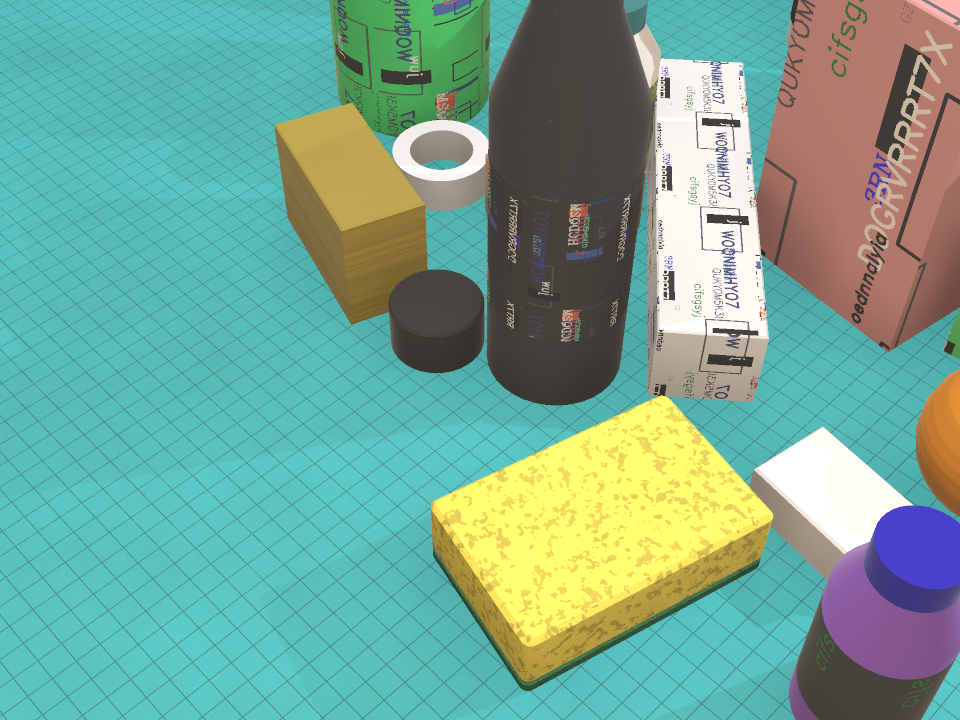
**Does the cylinder at <436, 320> appear closer to the camera than pixel <453, 202> in this picture?**
yes

**From the camera, how far is the box at <351, 208>, in millimetres? No need to be exact.**
537 millimetres or so.

**What's the z-distance of the sponge at <597, 539> from the camera, in millimetres? No need to be exact.**
Looks like 450 millimetres.

**What's the camera depth reading for the bottle at <884, 623>, in millimetres? No need to be exact.**
I'd say 377 millimetres.

**Looking at this photo, what's the depth of pixel <696, 551>, in millimetres? No need to be exact.**
Estimated at 447 millimetres.

**Along the camera's viewing axis, how much farther is pixel <460, 313> than pixel <538, 109>, in millimetres? No need to be exact.**
About 107 millimetres further away.

